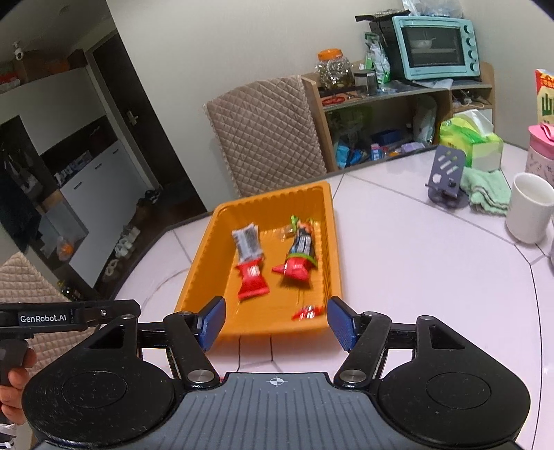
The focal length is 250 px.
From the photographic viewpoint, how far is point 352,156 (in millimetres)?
1029

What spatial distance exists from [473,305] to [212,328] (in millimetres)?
315

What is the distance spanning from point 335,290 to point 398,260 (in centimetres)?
14.0

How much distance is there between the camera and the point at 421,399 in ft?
0.143

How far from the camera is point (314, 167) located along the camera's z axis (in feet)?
3.707

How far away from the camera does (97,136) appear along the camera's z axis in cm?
222.6

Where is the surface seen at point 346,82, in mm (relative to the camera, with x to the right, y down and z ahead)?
(301, -680, 949)

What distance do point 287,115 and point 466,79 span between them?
2.981 ft

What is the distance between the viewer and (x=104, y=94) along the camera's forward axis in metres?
2.150

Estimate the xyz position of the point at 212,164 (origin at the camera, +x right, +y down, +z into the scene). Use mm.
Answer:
(-363, -421, 1381)

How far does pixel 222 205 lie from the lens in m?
0.482

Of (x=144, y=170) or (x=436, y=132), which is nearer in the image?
(x=436, y=132)

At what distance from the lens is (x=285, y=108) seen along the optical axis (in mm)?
984

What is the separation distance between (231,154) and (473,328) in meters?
1.076

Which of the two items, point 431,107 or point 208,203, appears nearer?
point 431,107

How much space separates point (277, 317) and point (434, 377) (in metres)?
0.299

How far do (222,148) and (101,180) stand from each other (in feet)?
6.117

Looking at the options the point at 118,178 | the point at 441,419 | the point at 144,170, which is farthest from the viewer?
the point at 144,170

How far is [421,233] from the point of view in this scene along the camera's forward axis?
0.365m

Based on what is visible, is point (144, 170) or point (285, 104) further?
point (144, 170)

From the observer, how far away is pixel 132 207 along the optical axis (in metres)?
2.574

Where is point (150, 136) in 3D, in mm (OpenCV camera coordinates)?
(-1508, -1228, 2656)

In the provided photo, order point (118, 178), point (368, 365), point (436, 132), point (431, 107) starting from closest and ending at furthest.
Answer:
1. point (368, 365)
2. point (431, 107)
3. point (436, 132)
4. point (118, 178)
